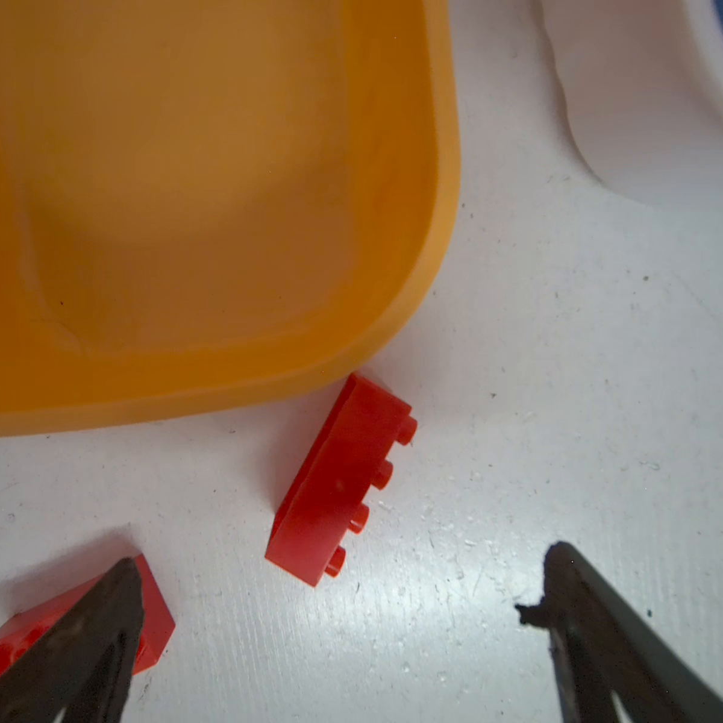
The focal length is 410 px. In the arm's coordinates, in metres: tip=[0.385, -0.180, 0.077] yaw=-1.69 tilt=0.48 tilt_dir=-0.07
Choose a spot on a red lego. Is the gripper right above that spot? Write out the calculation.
Red lego: pixel (323, 508)
Spot straight below the gripper: (307, 525)
Gap right in the image ≈ 0.004 m
Gap up in the image ≈ 0.005 m
Image right, in the arm's axes = (cos(yaw), sin(yaw)) = (cos(-1.69), sin(-1.69)) = (-0.119, -0.993)
Image up, in the arm's axes = (-sin(yaw), cos(yaw)) = (0.993, -0.119)
Move = gap right × image right + gap up × image up = 0.004 × (-0.119, -0.993) + 0.005 × (0.993, -0.119) = (0.004, -0.005) m
Goal = tip + move = (0.385, -0.180) + (0.004, -0.005) = (0.389, -0.185) m
Length of the move = √(0.004² + (-0.005)²) = 0.006 m
Lined up (within 0.02 m)? 0.006 < 0.02, so yes
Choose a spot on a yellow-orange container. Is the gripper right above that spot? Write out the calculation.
Yellow-orange container: pixel (106, 212)
Spot straight below the gripper: (307, 525)
Gap right in the image ≈ -0.078 m
Gap up in the image ≈ 0.103 m
Image right, in the arm's axes = (cos(yaw), sin(yaw)) = (cos(-1.69), sin(-1.69)) = (-0.119, -0.993)
Image up, in the arm's axes = (-sin(yaw), cos(yaw)) = (0.993, -0.119)
Move = gap right × image right + gap up × image up = -0.078 × (-0.119, -0.993) + 0.103 × (0.993, -0.119) = (0.112, 0.065) m
Goal = tip + move = (0.385, -0.180) + (0.112, 0.065) = (0.497, -0.115) m
Length of the move = √(0.112² + 0.065²) = 0.129 m
Lined up (within 0.02 m)? 0.129 ≥ 0.02, so no
